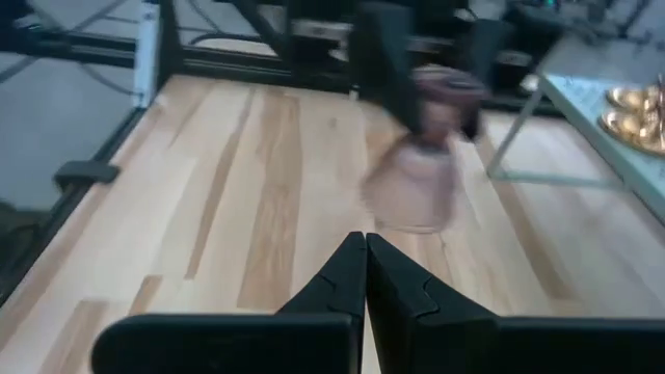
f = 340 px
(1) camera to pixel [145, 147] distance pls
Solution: 42.6 cm
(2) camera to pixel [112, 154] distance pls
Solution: 40.7 cm
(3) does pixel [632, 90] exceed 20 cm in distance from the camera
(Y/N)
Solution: Y
